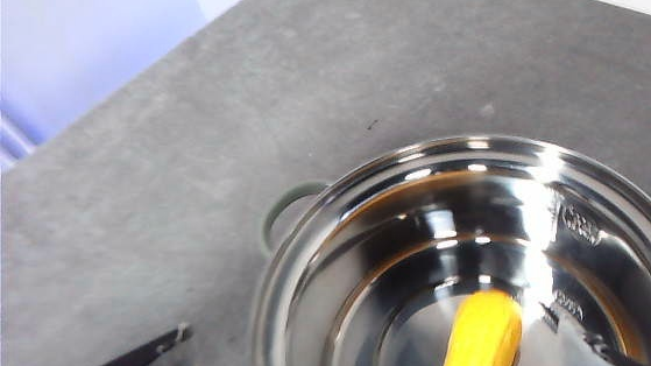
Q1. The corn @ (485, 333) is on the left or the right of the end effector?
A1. right

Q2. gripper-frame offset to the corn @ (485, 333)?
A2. Right by 6.1 centimetres, down by 9.0 centimetres, forward by 15.0 centimetres.

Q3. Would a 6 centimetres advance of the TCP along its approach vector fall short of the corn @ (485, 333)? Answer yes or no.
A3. Yes.

